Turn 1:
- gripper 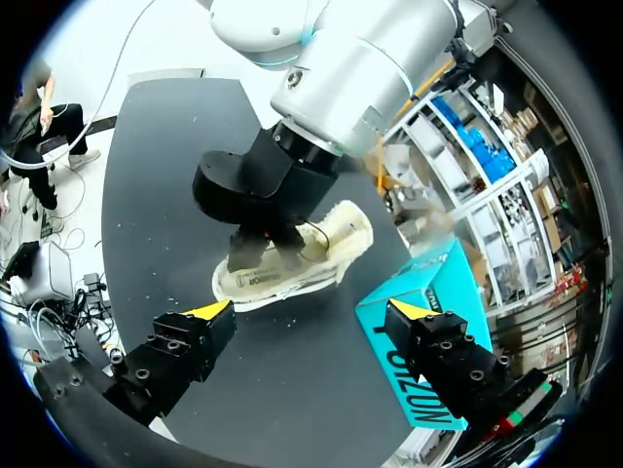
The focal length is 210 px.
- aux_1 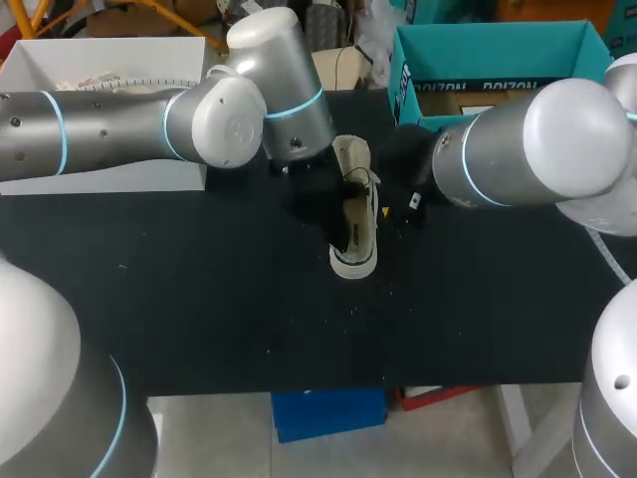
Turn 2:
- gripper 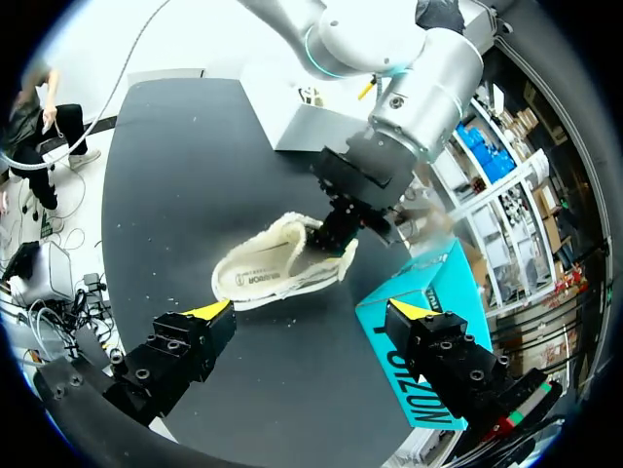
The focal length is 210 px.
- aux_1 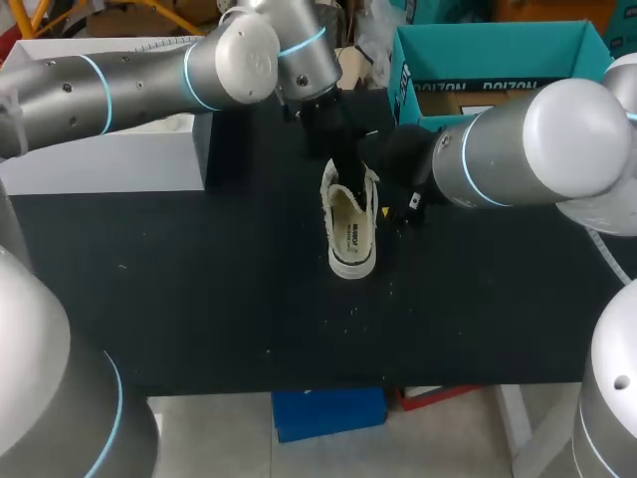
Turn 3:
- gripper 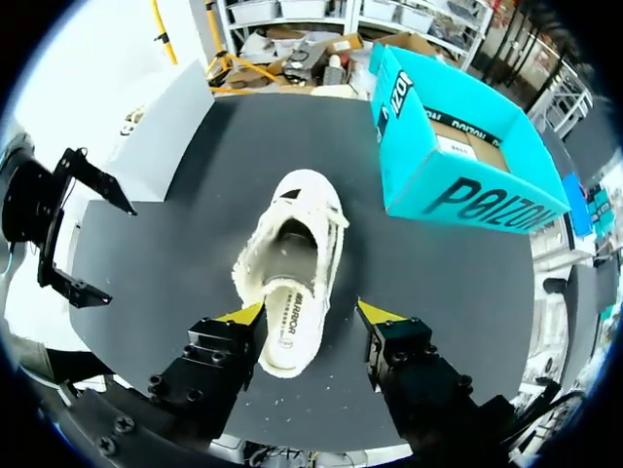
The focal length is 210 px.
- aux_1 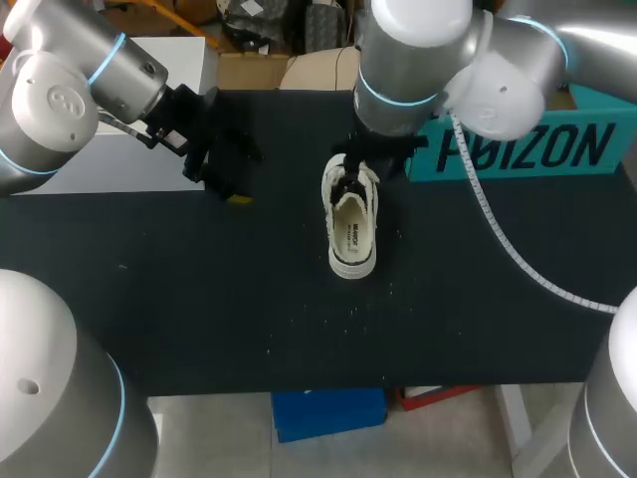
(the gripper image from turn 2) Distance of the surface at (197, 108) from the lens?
0.393m.
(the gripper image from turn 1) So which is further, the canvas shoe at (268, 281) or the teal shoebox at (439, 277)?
The teal shoebox.
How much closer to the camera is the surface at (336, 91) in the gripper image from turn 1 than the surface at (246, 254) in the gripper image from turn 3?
0.065m.
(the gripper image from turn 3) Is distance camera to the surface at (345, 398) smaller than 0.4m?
Yes.
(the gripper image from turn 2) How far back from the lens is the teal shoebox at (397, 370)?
0.312m.
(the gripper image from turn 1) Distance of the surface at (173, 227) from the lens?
0.269m.
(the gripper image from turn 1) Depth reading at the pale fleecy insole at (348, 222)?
0.309m.
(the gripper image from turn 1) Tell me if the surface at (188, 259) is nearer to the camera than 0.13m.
No.
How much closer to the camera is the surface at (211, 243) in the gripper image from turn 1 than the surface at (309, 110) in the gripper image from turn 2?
0.084m.
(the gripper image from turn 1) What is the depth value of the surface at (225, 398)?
0.198m.
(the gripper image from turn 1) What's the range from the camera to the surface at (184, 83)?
0.408m.
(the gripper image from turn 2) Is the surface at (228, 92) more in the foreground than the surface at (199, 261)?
No.
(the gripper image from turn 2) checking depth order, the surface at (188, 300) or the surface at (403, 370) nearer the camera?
The surface at (188, 300).
